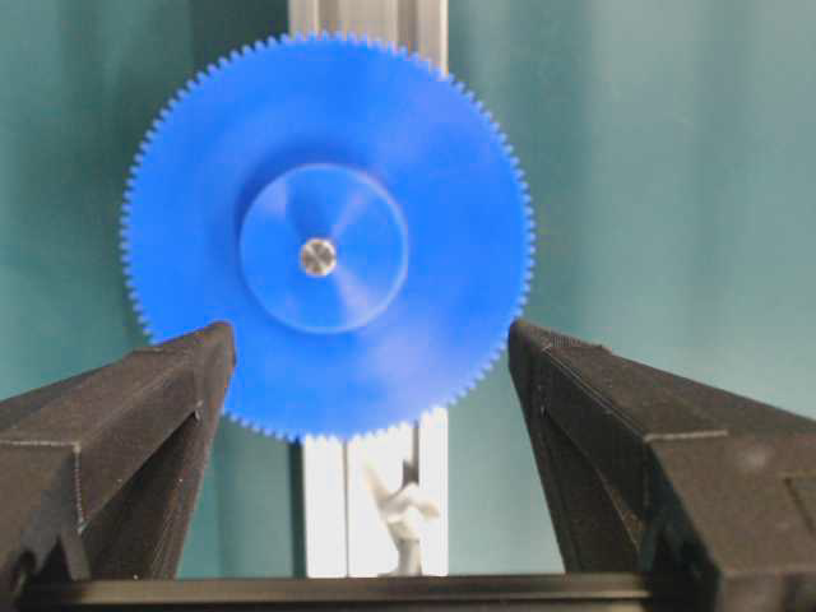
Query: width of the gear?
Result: 0.154 meters
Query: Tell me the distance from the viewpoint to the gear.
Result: 0.299 meters
